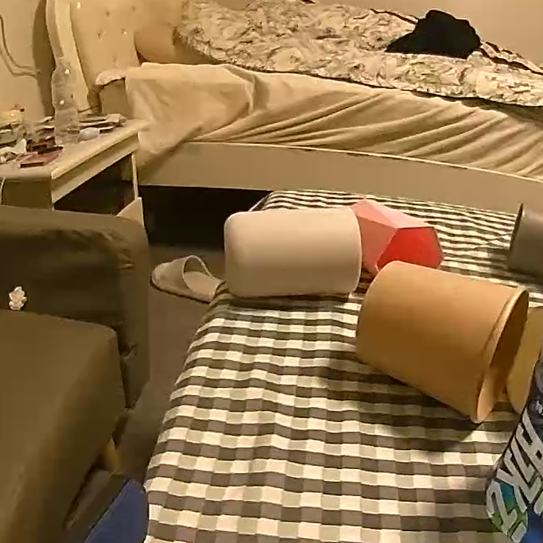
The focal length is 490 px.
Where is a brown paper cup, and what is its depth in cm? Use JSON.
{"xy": [440, 331], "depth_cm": 27.1}
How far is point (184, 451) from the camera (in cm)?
25.8
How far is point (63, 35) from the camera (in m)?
1.010
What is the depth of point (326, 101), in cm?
122.1
